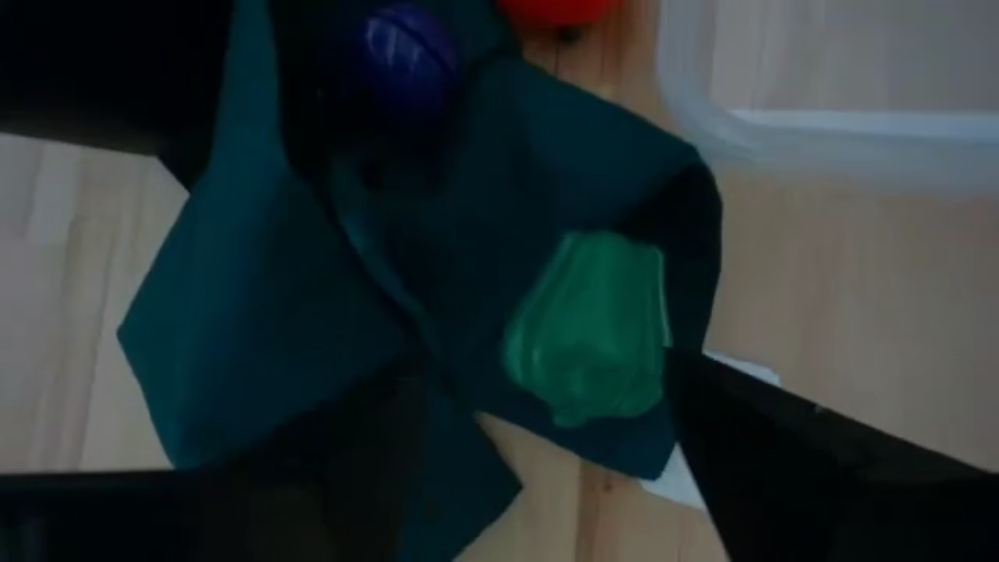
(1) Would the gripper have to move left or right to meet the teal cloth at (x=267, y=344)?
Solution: Should be left.
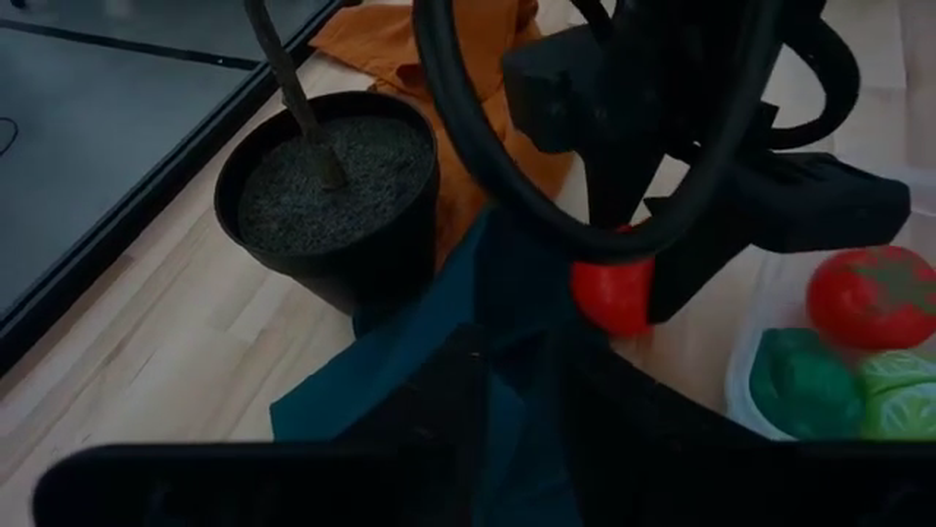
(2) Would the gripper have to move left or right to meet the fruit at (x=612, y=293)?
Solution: Should be right.
